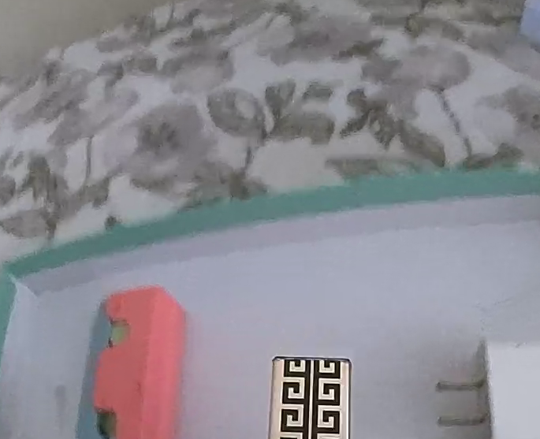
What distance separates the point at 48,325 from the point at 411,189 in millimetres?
184

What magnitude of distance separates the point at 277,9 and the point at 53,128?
0.192 metres

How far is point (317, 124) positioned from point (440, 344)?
143 mm

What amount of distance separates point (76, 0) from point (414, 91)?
1.185 ft

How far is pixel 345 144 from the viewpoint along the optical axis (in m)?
0.254

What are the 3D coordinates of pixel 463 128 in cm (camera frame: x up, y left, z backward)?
(5.5, -10.1, -24.7)

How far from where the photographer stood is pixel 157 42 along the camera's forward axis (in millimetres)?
381

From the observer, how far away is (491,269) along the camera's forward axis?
189 mm

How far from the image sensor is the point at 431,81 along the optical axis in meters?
0.274

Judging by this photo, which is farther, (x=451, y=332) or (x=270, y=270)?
(x=270, y=270)

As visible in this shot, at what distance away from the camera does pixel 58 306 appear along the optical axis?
9.11 inches

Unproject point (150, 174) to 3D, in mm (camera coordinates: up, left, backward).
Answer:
(28, 67, -274)

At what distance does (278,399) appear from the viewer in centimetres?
11.5

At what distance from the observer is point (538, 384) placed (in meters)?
0.131

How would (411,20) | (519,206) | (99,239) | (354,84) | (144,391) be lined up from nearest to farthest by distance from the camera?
(144,391), (519,206), (99,239), (354,84), (411,20)

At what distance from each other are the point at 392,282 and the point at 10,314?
0.607ft

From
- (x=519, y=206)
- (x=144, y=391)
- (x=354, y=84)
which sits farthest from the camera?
(x=354, y=84)

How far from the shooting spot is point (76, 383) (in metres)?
0.202

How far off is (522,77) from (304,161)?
0.150 meters

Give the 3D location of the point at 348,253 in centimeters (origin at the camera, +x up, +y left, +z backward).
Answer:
(-1.4, -3.4, -20.7)

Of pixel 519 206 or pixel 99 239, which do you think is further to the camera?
pixel 99 239

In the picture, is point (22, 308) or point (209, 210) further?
point (22, 308)

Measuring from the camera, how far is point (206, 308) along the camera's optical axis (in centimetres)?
20.7
